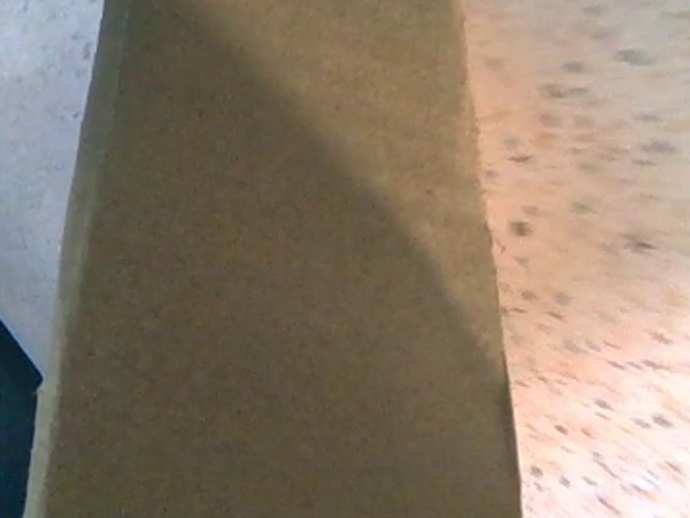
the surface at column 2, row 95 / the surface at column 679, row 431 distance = 29.9 cm.
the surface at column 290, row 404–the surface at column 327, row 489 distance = 0.9 cm.
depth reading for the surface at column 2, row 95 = 32.7 cm.
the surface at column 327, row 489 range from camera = 7.4 cm.
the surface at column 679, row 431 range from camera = 14.9 cm.
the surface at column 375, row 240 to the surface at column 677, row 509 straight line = 11.2 cm.
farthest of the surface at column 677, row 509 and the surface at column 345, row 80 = The surface at column 677, row 509.
